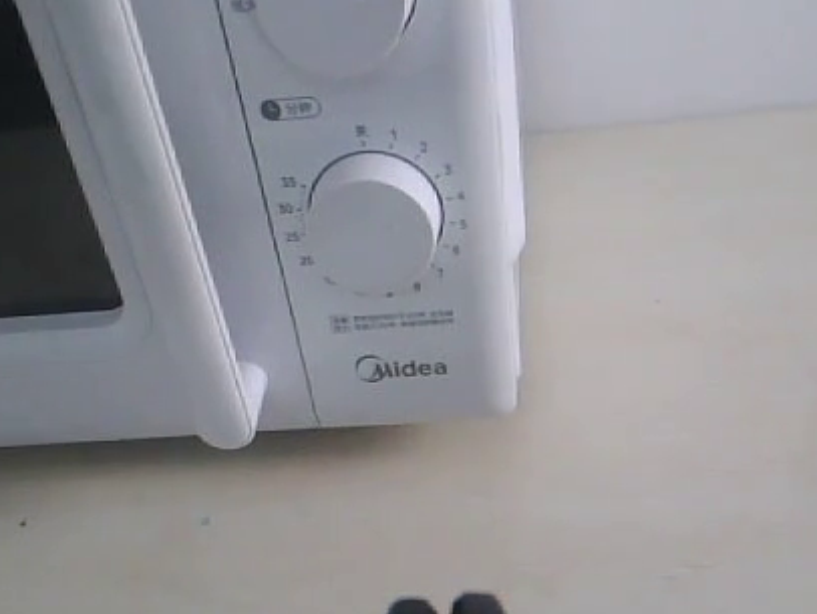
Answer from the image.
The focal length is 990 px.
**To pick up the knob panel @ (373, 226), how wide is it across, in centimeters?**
4.4 cm

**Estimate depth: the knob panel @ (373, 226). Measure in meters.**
0.335 m

